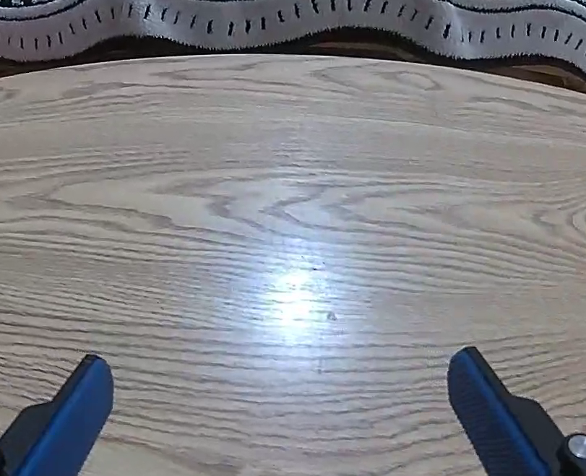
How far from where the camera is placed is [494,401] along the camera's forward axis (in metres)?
0.088

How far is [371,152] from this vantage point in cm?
31.7

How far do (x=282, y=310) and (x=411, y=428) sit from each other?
0.090 meters

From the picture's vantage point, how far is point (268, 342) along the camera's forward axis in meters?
0.220

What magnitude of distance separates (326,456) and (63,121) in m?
0.338

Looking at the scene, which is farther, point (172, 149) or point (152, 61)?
point (152, 61)

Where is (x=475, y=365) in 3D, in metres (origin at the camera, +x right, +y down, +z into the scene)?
(0.045, 0.031, 0.100)

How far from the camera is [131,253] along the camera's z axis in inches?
10.02

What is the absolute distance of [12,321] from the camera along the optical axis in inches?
8.68

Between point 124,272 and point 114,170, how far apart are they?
0.096 meters

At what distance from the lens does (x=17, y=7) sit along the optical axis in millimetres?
670

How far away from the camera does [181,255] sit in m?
0.254

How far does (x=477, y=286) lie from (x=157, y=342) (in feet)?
0.594

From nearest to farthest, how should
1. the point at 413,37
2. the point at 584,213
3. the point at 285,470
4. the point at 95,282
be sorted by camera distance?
the point at 285,470 < the point at 95,282 < the point at 584,213 < the point at 413,37

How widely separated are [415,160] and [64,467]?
0.293 m

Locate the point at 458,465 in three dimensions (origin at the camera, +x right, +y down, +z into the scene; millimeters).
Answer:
(78, 106, 177)

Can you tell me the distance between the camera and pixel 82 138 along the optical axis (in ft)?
1.078

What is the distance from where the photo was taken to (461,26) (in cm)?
69.5

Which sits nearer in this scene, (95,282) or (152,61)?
(95,282)

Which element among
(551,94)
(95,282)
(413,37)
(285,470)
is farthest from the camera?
(413,37)

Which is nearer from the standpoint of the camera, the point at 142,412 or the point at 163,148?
the point at 142,412

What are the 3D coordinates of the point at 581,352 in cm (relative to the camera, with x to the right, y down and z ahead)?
(16.7, 6.6, 21.1)

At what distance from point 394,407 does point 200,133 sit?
23.9 centimetres
